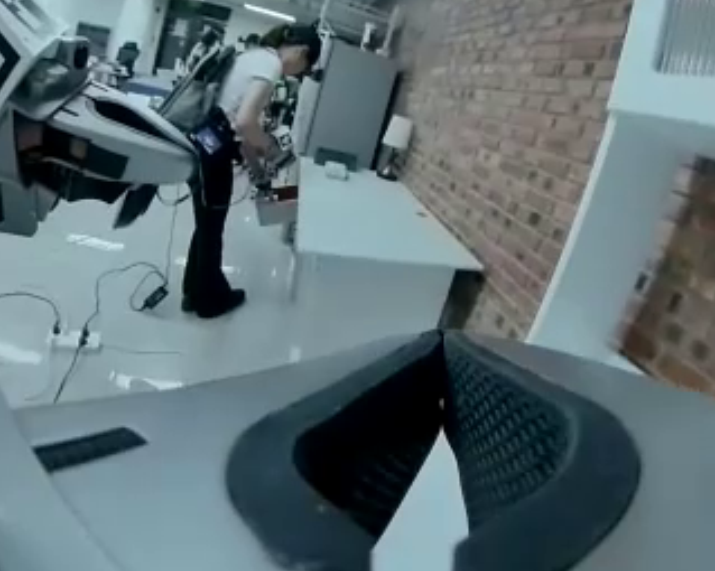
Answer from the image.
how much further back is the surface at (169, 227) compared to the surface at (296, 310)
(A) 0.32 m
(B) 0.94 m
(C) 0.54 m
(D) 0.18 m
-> (A) 0.32 m
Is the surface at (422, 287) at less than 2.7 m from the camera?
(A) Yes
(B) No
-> (A) Yes
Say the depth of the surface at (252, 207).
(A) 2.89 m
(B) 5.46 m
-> (A) 2.89 m
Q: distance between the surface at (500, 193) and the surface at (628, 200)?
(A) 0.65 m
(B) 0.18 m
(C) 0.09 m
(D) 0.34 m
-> (A) 0.65 m
